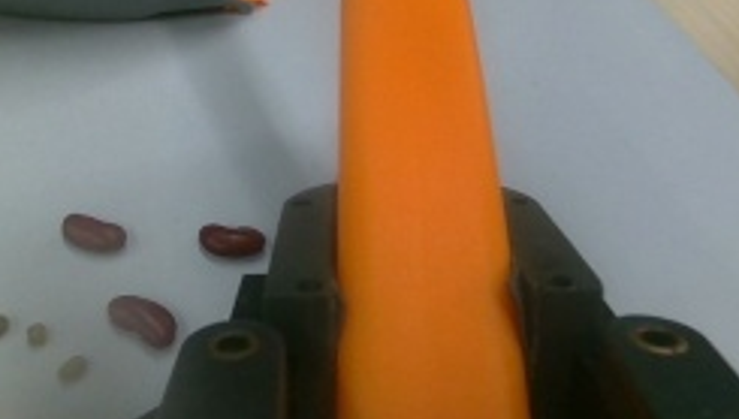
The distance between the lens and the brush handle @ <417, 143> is 8.3 centimeters.
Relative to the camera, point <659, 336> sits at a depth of 7.2 centimeters.
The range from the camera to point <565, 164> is 20.1 centimeters.
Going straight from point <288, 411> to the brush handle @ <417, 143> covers 3.7 centimeters.
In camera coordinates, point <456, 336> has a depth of 7.7 centimeters.
